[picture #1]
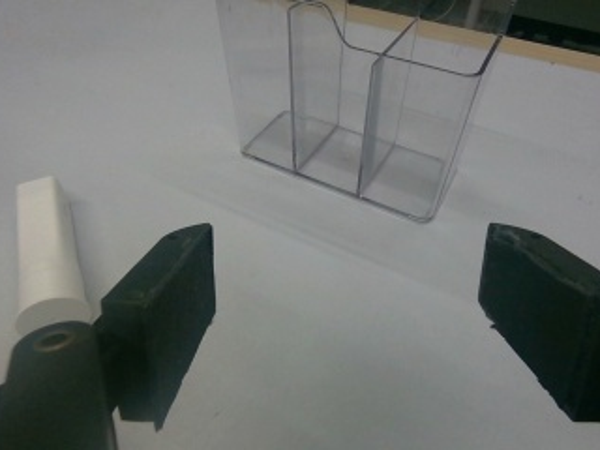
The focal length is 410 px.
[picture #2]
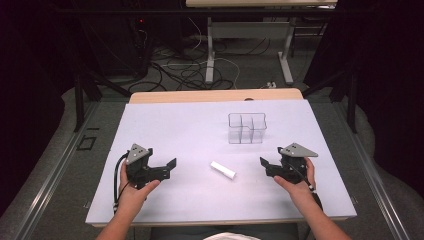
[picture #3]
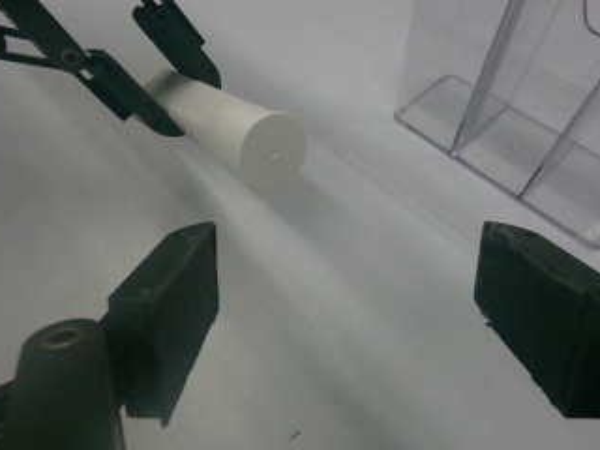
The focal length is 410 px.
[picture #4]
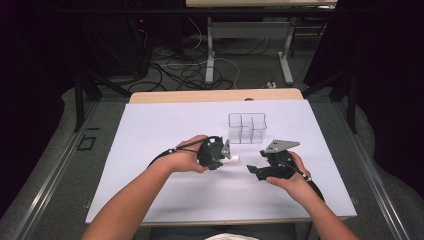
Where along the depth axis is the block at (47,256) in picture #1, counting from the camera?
18 centimetres

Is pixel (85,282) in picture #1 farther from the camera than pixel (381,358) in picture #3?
yes

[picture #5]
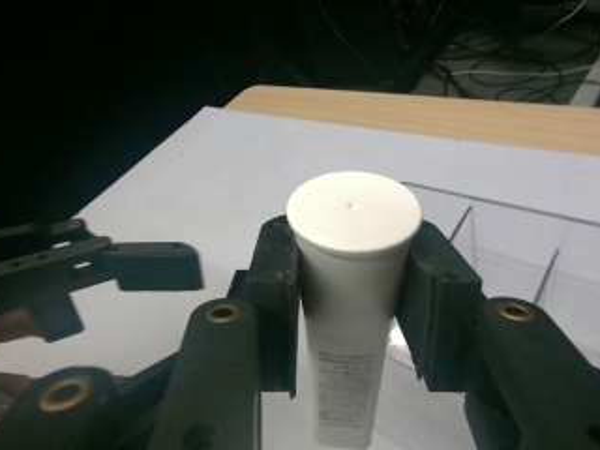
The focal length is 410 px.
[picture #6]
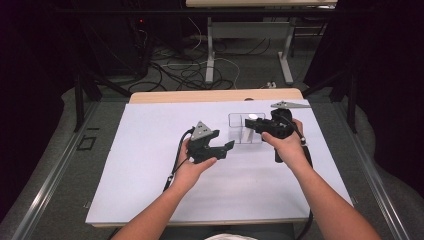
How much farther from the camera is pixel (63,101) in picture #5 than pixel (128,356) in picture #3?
98 centimetres

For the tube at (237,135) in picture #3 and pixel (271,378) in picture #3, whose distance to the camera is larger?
pixel (271,378) in picture #3

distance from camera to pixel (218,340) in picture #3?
17 centimetres

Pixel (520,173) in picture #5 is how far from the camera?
33 centimetres

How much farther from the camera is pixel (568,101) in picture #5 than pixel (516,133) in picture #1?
107 centimetres

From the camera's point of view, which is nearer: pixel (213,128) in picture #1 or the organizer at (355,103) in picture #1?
the organizer at (355,103) in picture #1

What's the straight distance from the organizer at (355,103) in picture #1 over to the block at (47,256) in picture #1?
15 centimetres

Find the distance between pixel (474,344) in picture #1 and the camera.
17 centimetres

